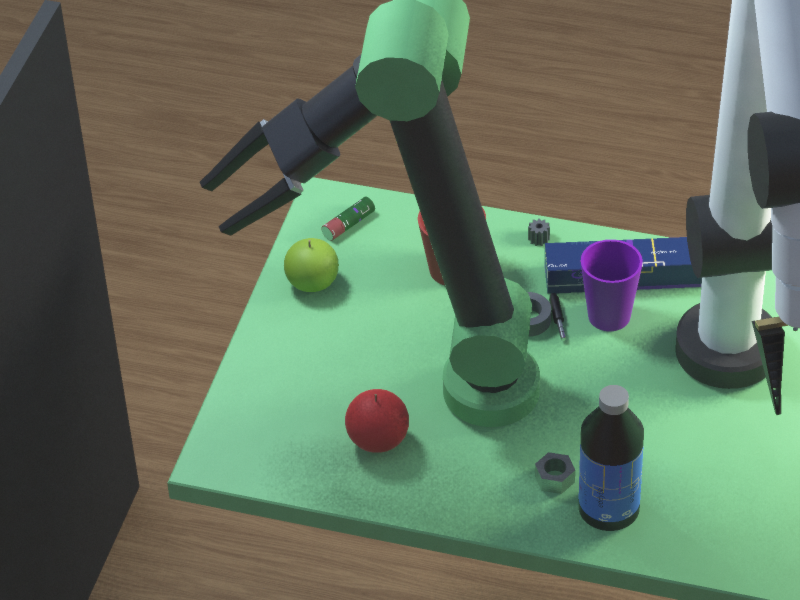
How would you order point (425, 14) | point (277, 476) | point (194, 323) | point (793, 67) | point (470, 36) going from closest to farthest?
point (793, 67), point (425, 14), point (277, 476), point (194, 323), point (470, 36)

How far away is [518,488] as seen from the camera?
106.12 inches

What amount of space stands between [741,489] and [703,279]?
0.235 meters

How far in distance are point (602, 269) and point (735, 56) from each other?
0.458 metres

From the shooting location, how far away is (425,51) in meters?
2.418

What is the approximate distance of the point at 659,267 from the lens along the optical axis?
9.429 feet

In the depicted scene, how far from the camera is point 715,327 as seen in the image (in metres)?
2.756

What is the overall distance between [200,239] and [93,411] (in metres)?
0.670

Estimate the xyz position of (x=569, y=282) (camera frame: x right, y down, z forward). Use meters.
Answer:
(0.196, -0.020, 2.887)

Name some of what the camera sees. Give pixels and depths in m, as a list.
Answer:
- plug (557, 314): 2.860 m
- nut (555, 465): 2.705 m

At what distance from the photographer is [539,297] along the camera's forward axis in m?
2.870

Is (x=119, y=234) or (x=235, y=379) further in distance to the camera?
(x=119, y=234)

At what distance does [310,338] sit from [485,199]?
1.198 m

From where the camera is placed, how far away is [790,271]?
2341 mm

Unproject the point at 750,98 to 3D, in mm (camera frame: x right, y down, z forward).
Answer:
(349, -201, 2482)

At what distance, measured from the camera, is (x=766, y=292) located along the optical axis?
289.1cm

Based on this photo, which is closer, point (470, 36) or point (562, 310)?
point (562, 310)

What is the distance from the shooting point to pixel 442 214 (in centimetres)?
256.1
